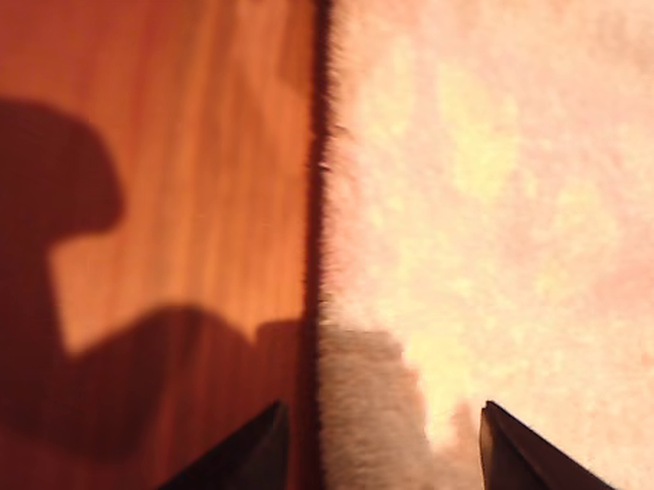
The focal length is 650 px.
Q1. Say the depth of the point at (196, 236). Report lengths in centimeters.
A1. 15.7 centimeters

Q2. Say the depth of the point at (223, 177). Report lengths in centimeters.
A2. 16.2 centimeters

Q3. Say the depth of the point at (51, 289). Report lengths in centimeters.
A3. 14.2 centimeters

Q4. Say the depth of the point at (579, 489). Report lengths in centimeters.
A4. 9.0 centimeters

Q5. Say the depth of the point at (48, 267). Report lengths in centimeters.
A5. 14.3 centimeters

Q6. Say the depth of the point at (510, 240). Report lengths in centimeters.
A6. 19.3 centimeters

